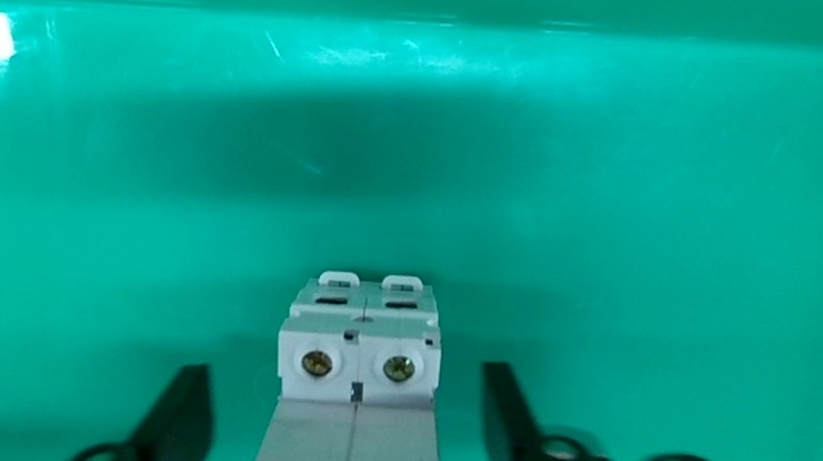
### How far is the breaker @ <356, 412> laterally from where the fingertips are? I need it in mm. No need to be exact.
4 mm to the right.

